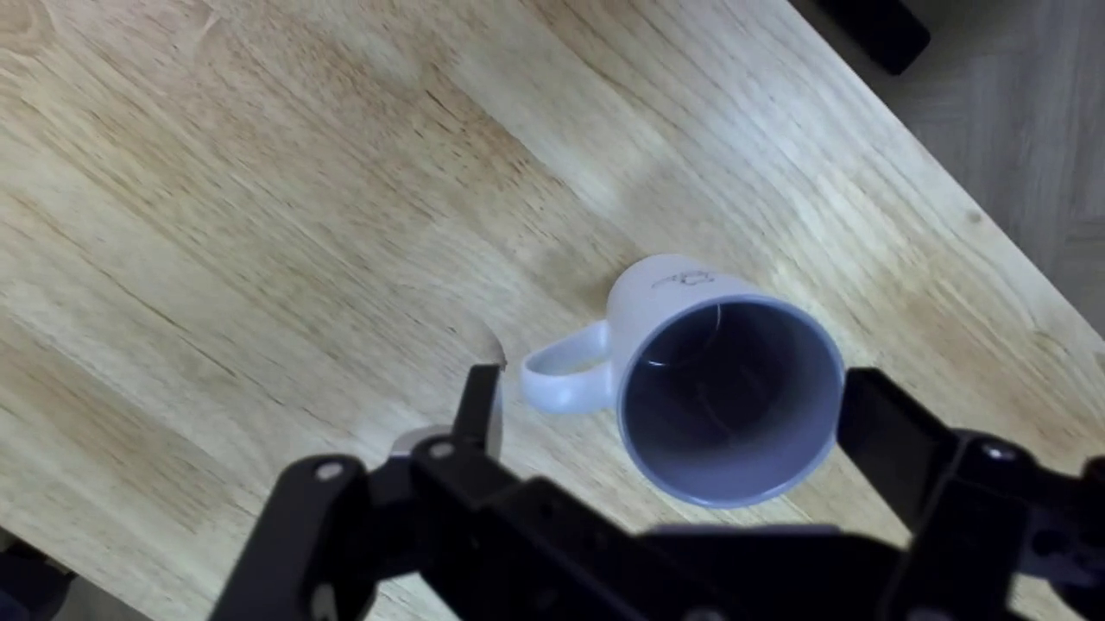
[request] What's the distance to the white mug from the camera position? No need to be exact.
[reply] Approximately 31cm
